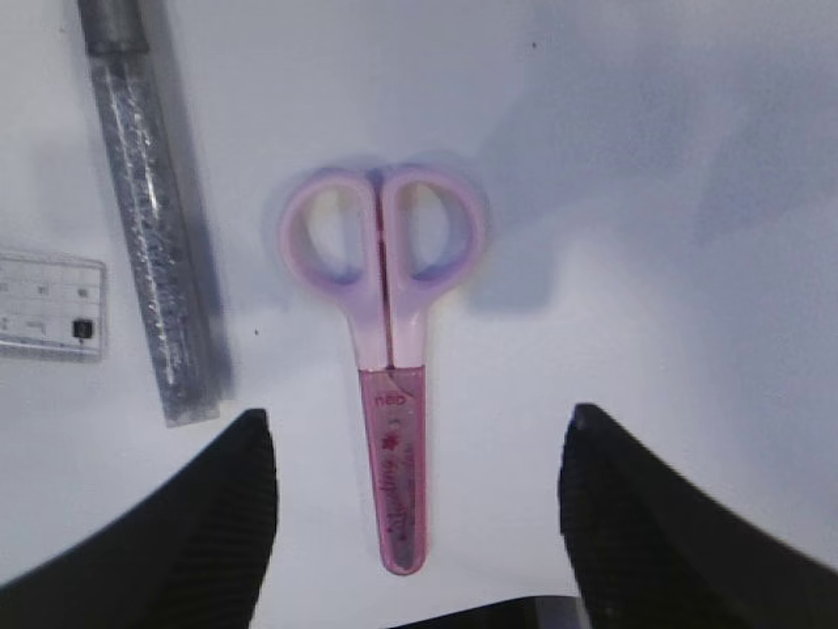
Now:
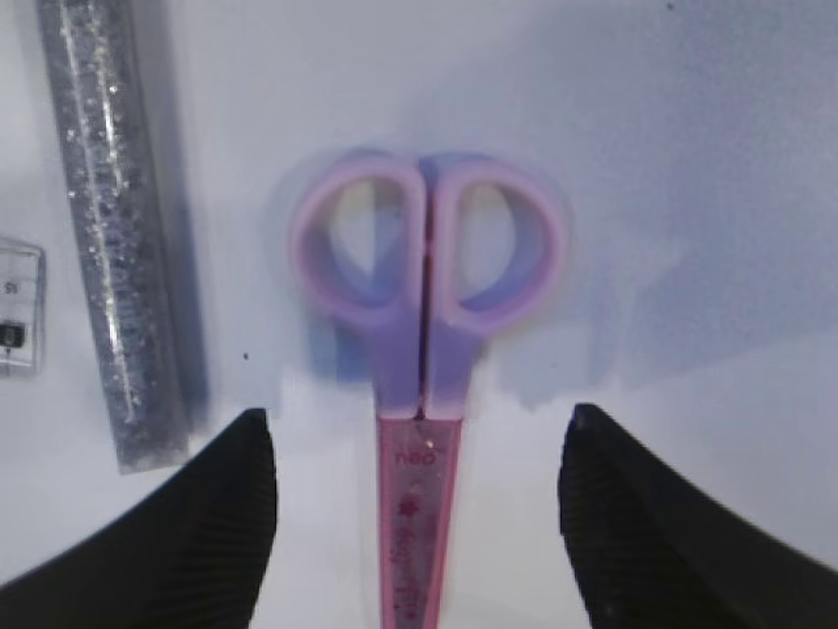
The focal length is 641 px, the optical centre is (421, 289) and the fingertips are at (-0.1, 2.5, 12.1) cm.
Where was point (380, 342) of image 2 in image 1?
[353, 311]
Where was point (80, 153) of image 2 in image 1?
[127, 187]
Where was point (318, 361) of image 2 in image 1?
[310, 330]
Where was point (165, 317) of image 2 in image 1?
[194, 302]
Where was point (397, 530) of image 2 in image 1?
[383, 462]
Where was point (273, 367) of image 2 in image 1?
[277, 339]
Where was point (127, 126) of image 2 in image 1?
[158, 166]
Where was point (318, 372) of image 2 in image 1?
[311, 340]
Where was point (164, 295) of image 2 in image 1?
[192, 286]
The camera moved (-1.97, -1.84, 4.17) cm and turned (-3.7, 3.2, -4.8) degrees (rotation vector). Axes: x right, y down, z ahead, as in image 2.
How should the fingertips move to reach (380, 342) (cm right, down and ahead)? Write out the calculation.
In image 1: (353, 311)
Lens distortion: small
Without the rotation = (353, 311) rotated by (3.7, -3.2, 4.8) degrees = (317, 262)
Disparity in y = 262 - 342 = -80 px
Pixels from centre = 262 - 289 = -27 px
Depth = (focal length × move down - pixels from centre × move ahead) / disparity = (641 × (-1.84) - (-27) × 4.17) / (-80) = (-1179.44 - (-112.59)) / (-80) = -1066.85 / (-80) = 13.3 cm
Right of the camera = (x - centre x) × depth / focal length = (380 - 421) × 13.3 / 641 = -0.9 cm
Down from the camera = (y - centre y) × depth / focal length = (342 - 289) × 13.3 / 641 = 1.1 cm
From the fingertips = (right, down, depth) - fingertips = (-0.9, 1.1, 13.3) - (-0.1, 2.5, 12.1) = (-0.8, -1.4, 1.2) cm
Between the fingers? no
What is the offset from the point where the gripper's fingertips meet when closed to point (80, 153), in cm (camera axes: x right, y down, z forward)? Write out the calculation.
In image 1: (127, 187)
Lens distortion: small
Without the rotation = (127, 187) rotated by (3.7, -3.2, 4.8) degrees = (90, 114)
Disparity in y = 114 - 153 = -39 px
Pixels from centre = 114 - 289 = -175 px
Depth = (focal length × move down - pixels from centre × move ahead) / disparity = (641 × (-1.84) - (-175) × 4.17) / (-39) = (-1179.44 - (-729.75)) / (-39) = -449.69 / (-39) = 11.5 cm
Right of the camera = (x - centre x) × depth / focal length = (80 - 421) × 11.5 / 641 = -6.1 cm
Down from the camera = (y - centre y) × depth / focal length = (153 - 289) × 11.5 / 641 = -2.4 cm
From the fingertips = (right, down, depth) - fingertips = (-6.1, -2.4, 11.5) - (-0.1, 2.5, 12.1) = (-6.0, -4.9, -0.6) cm
Between the fingers? no
